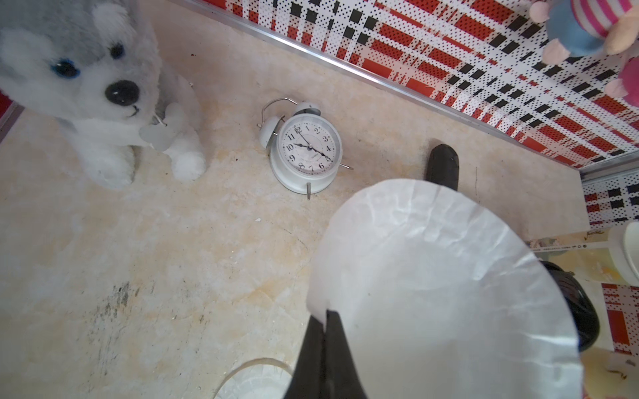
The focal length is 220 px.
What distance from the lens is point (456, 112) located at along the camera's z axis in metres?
0.555

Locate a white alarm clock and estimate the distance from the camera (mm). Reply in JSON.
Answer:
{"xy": [307, 152], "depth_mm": 345}

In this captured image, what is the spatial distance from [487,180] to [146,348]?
2.155ft

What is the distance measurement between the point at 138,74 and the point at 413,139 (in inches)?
17.54

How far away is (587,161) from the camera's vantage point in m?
0.617

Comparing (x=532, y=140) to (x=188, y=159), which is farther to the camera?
(x=532, y=140)

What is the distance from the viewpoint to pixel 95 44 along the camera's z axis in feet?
0.525

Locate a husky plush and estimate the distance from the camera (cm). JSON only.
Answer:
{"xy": [86, 86], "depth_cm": 16.8}

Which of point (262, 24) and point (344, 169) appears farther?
point (262, 24)

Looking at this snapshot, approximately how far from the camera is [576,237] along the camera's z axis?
0.366 m

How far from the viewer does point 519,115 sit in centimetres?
55.6

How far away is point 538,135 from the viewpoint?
587mm

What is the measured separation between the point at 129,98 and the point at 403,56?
48.9cm

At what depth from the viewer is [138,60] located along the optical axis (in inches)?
7.31

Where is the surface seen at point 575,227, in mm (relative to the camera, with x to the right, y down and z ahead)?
(623, 71, 552)

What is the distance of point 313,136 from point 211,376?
1.089 ft

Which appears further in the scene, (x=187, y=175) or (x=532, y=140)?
(x=532, y=140)

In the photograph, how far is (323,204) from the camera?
37.8cm

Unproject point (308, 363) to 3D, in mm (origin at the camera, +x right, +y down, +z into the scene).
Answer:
(-4, 46, 66)
